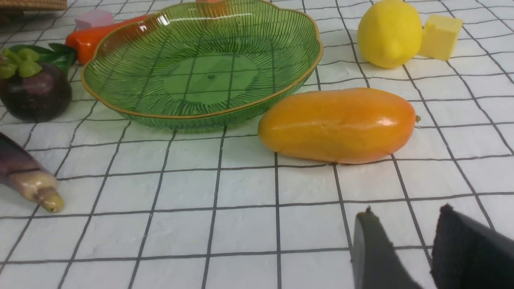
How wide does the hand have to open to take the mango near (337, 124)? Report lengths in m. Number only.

0.056

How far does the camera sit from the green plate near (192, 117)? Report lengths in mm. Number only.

301

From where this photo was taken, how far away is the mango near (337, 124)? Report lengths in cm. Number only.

26.5

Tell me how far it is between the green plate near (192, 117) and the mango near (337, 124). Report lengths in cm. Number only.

11.8

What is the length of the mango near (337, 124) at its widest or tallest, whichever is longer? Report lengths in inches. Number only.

4.7

